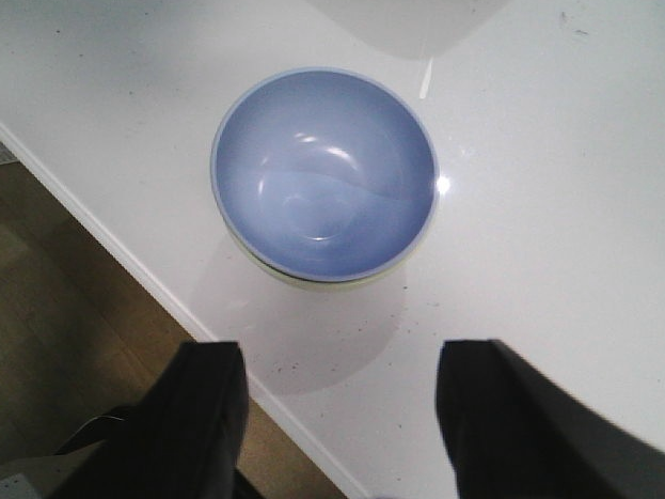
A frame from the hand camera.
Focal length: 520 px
In the comparison between point (401, 164) and point (153, 60), the closer to the camera is point (401, 164).
In this image, the depth of point (231, 412) is roughly 0.099 meters.
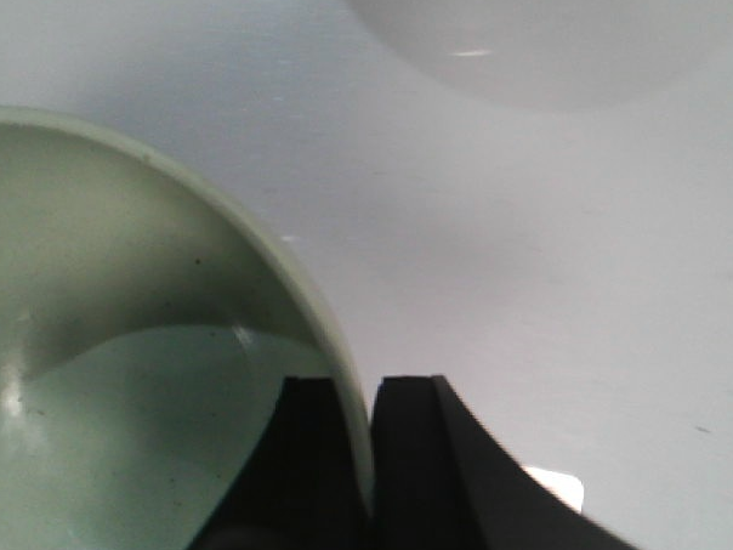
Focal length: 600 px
In the comparison between point (248, 492) and point (45, 143), the closer to the camera is point (248, 492).
In this image, the depth of point (717, 317) is roughly 0.225 meters.
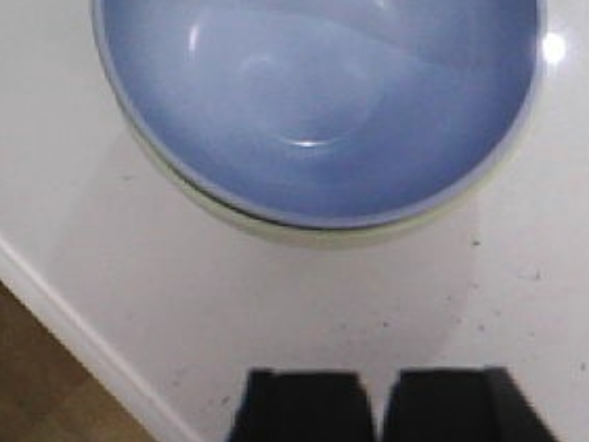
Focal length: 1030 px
In this image, the depth of point (5, 187) is roughly 0.362 meters.
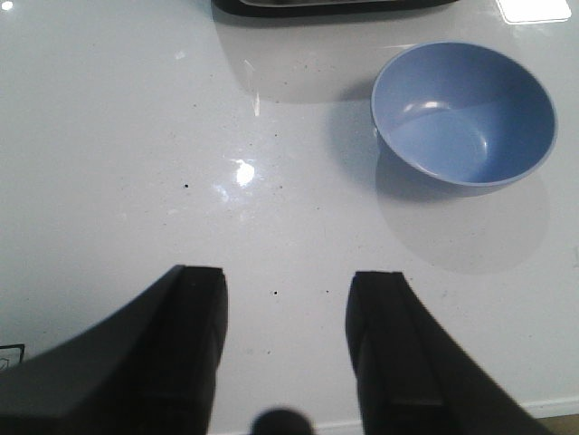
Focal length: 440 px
In this image, the depth of point (219, 261) is roughly 0.336 meters.
